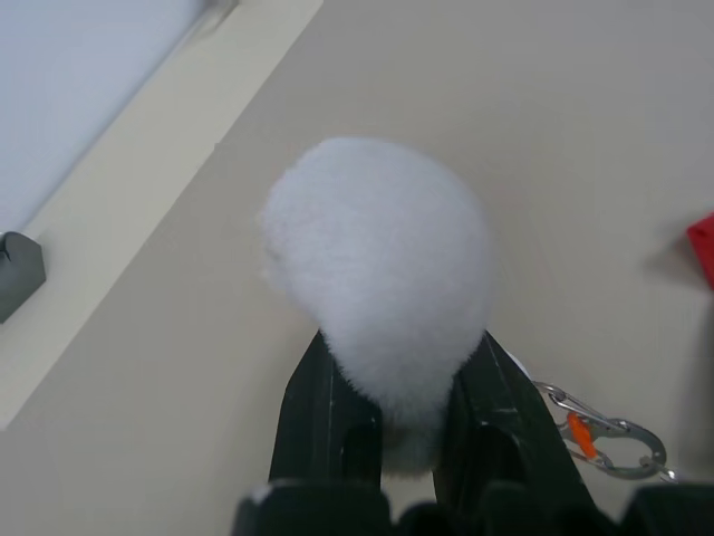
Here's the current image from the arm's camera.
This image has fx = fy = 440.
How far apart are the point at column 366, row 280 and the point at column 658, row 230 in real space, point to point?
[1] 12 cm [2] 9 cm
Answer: [1]
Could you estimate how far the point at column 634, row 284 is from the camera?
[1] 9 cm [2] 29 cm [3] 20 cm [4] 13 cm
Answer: [4]
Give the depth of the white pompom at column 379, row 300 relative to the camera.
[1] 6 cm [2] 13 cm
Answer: [1]
